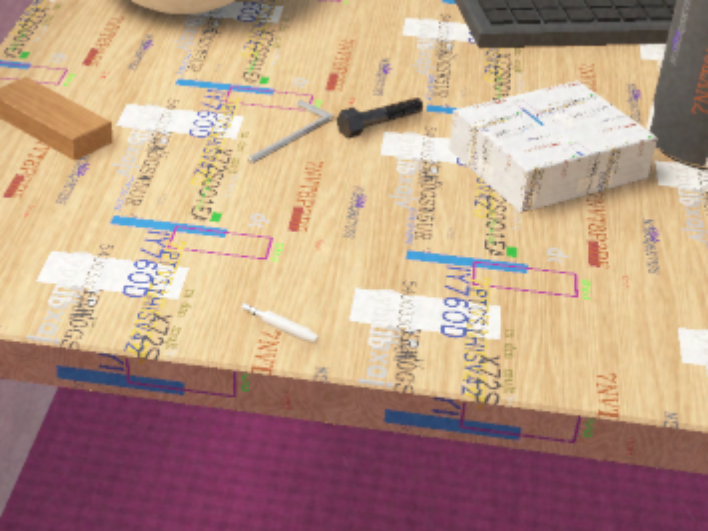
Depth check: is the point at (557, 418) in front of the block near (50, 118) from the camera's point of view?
yes
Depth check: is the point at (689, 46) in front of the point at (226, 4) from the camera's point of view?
yes
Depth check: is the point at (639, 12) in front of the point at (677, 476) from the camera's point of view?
yes
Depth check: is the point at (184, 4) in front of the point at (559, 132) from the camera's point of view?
no
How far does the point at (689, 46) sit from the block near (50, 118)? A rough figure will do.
around 37 cm
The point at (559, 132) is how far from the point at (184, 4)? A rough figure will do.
around 29 cm
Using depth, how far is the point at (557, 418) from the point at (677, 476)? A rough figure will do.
around 103 cm
